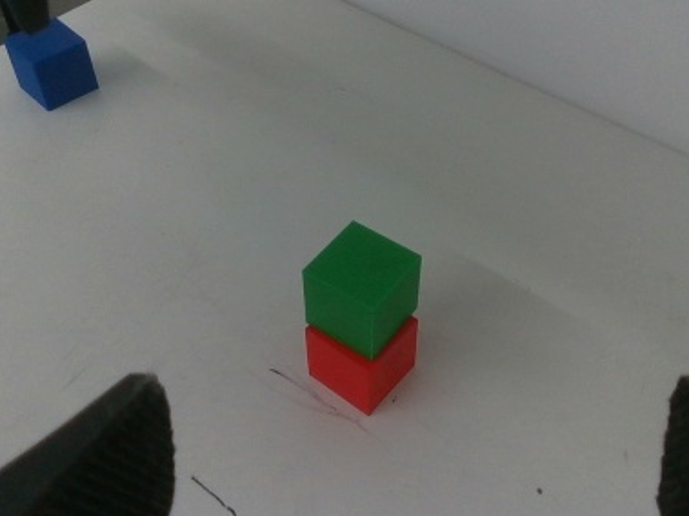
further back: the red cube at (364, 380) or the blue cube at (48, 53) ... The blue cube
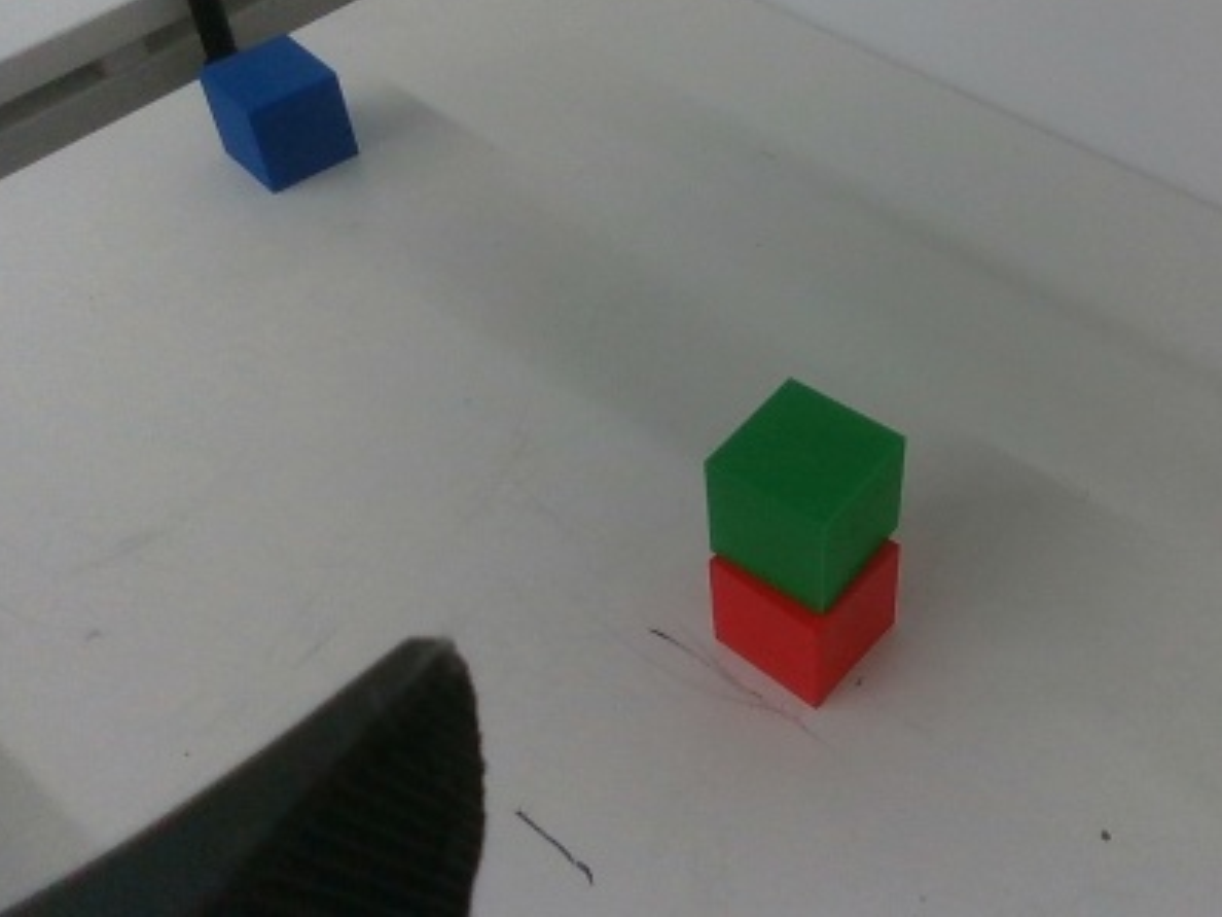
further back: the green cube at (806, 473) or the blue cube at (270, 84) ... The blue cube
